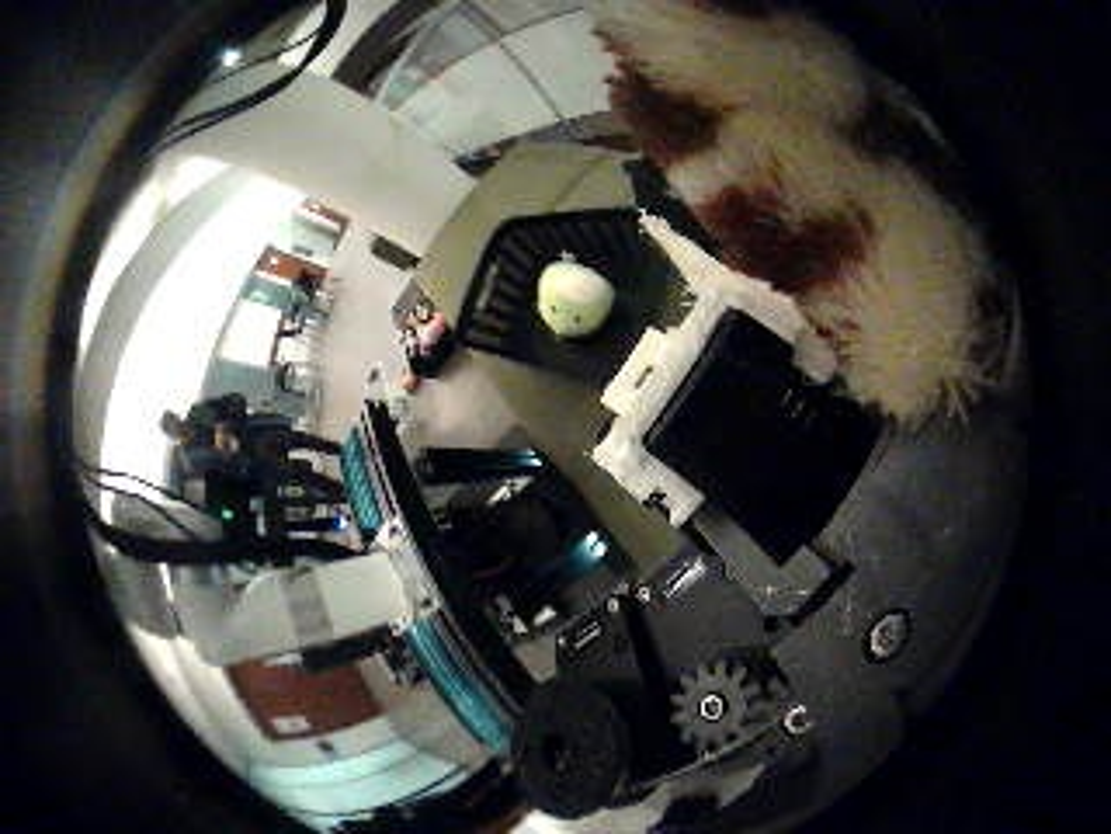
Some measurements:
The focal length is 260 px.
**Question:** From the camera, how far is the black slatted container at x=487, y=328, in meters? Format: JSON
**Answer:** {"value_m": 0.578}

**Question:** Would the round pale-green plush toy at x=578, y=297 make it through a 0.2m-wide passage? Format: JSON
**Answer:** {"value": true}

